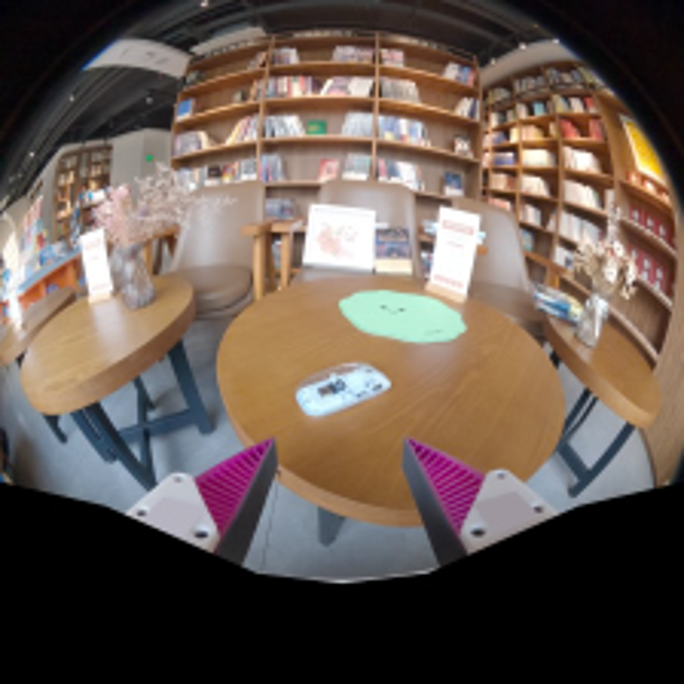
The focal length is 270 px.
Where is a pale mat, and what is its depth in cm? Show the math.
Pixel: (404, 319)
Edges: (342, 310), (461, 322)
Size in the image = sqrt((461 - 342)^2 + (322 - 310)^2) = 120 px
Real size: about 23.9 cm
Distance from the camera = focal length * real size / size in the image = 270 * 23.9 / 120 = 53.8 cm
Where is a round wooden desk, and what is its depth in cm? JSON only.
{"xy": [459, 383], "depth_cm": 34.2}
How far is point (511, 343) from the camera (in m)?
0.449
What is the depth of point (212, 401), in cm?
95.5
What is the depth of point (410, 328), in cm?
46.6
